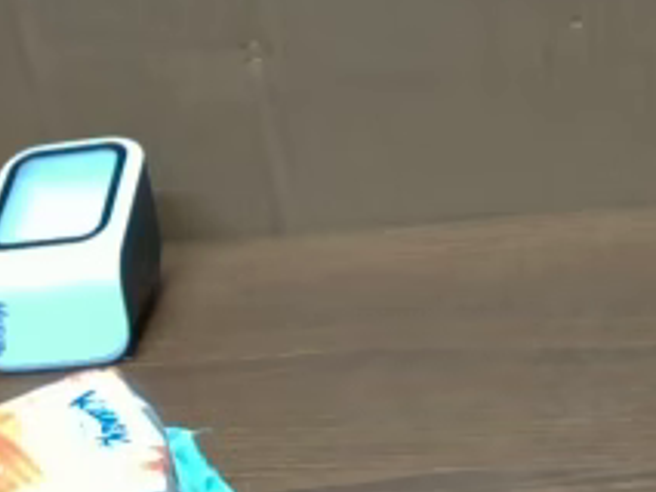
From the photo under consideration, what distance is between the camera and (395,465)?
0.411m

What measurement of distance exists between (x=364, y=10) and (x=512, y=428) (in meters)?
0.270

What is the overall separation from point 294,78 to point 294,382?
8.13 inches

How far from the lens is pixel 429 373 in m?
0.470

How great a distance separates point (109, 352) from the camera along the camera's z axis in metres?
0.523

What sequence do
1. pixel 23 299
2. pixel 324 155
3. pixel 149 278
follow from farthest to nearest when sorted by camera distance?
pixel 324 155 > pixel 149 278 > pixel 23 299

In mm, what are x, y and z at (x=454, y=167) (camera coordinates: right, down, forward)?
(76, -47, 608)

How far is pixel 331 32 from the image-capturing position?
0.587 m

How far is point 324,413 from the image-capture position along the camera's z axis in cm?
45.2

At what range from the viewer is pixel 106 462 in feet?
0.710

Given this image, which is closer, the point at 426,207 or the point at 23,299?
the point at 23,299

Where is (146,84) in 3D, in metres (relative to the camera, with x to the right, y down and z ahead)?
(-0.113, -0.100, 0.625)

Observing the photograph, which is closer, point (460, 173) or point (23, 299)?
point (23, 299)

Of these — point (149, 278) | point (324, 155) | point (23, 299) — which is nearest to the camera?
point (23, 299)

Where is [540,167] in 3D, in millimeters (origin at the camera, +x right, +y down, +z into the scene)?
(126, -46, 597)

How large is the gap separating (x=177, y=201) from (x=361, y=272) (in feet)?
0.486

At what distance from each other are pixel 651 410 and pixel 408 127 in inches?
9.85

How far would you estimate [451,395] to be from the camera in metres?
0.449

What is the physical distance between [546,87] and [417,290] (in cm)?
14.1

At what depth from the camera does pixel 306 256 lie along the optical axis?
0.608 meters

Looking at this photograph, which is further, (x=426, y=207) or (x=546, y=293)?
(x=426, y=207)

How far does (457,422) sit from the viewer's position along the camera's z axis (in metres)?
0.430

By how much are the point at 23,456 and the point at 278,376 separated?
272 mm
